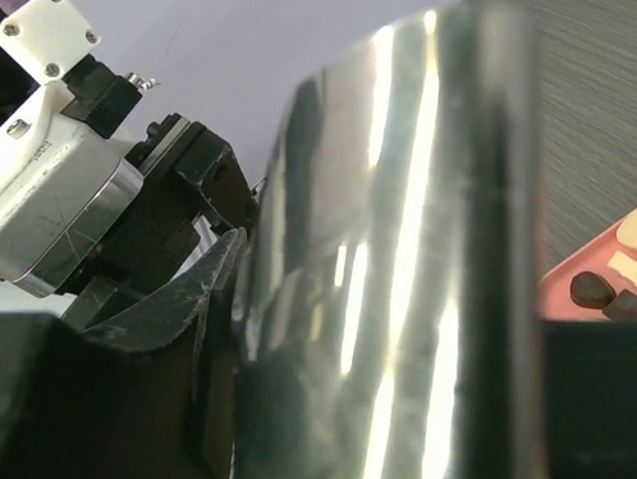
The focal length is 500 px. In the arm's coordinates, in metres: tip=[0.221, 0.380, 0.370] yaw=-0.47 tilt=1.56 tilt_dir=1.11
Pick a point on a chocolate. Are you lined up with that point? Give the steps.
Chocolate: at (590, 291)
Going straight down, the gripper lands at: (555, 452)
Offset right in the picture ≈ 0.063 m
Offset up in the picture ≈ 0.107 m
Picture right, in the arm's axes = (cos(yaw), sin(yaw)) = (cos(-0.47), sin(-0.47)) = (0.892, -0.453)
Picture up, in the arm's axes = (-sin(yaw), cos(yaw)) = (0.453, 0.892)
Move = offset right * picture right + offset up * picture up = 0.063 * (0.892, -0.453) + 0.107 * (0.453, 0.892) = (0.105, 0.067) m
Goal = tip + move = (0.221, 0.380) + (0.105, 0.067) = (0.326, 0.447) m
Distance to move = sqrt(0.105^2 + 0.067^2) = 0.125 m
Lined up (within 0.02 m)? 0.125 >= 0.02, so no
